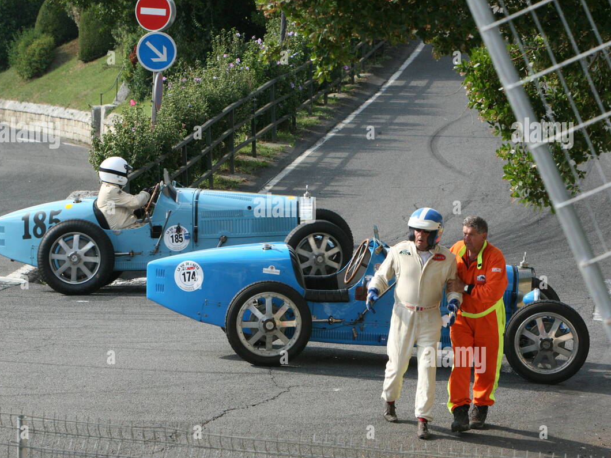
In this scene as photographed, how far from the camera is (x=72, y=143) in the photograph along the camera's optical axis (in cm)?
2681

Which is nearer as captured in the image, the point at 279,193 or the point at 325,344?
the point at 325,344

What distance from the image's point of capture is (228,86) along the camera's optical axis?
18.3 m

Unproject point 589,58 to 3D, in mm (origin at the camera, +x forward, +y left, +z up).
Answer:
(8222, -2453, 1475)

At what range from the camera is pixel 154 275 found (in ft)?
28.7

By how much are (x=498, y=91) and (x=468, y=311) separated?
2.42 meters

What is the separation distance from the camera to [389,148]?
1944cm

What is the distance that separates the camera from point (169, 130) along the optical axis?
49.6 ft

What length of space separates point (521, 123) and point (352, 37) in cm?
588

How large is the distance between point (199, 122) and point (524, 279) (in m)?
9.54

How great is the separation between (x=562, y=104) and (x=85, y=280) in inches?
231

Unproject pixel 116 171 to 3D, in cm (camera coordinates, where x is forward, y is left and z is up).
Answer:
(1112, 223, 68)

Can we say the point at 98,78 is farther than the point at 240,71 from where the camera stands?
Yes

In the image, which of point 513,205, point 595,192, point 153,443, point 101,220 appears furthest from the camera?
point 513,205

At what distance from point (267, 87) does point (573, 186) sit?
490 inches

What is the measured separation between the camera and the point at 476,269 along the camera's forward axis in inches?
279

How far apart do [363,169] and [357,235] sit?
4323mm

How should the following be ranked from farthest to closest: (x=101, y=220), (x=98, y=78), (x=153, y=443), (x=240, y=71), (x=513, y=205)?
(x=98, y=78), (x=240, y=71), (x=513, y=205), (x=101, y=220), (x=153, y=443)

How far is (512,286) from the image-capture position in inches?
326

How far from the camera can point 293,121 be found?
821 inches

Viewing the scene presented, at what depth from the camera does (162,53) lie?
13.6 meters

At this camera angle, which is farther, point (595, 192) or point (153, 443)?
point (153, 443)

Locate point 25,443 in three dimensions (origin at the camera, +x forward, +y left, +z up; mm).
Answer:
(4488, 1344, -1031)
